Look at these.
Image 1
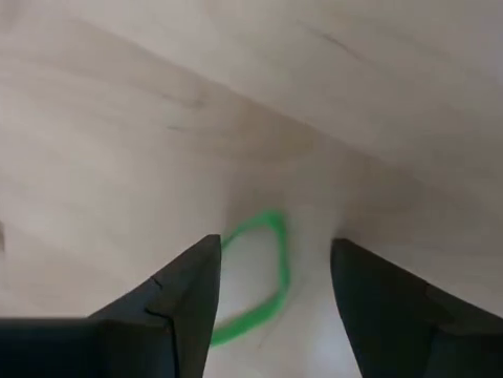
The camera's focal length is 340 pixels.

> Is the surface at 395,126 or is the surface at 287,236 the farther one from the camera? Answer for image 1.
the surface at 287,236
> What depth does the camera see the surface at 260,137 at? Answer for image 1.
9 cm
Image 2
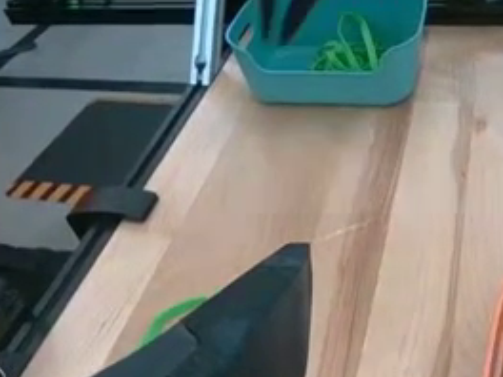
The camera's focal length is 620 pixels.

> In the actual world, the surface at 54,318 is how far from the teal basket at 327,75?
25 cm
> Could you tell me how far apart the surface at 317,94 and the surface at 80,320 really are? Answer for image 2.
23 cm
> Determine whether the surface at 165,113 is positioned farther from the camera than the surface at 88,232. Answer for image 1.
no
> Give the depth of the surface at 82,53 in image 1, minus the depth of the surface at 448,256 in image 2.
-27 cm
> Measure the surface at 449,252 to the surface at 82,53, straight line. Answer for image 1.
11 cm
